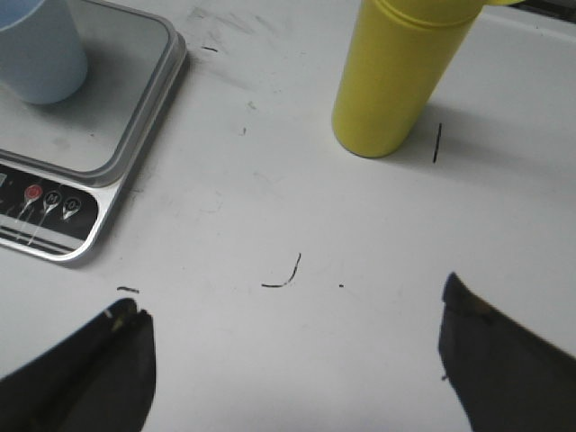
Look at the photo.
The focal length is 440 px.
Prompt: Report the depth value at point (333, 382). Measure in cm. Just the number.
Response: 29.2

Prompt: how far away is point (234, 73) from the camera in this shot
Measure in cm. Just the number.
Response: 38.1

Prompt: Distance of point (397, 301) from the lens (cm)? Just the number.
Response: 31.5

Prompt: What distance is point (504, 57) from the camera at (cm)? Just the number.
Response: 40.4

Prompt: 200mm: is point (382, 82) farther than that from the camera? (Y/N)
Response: Y

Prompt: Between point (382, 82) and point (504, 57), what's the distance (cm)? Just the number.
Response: 20.7

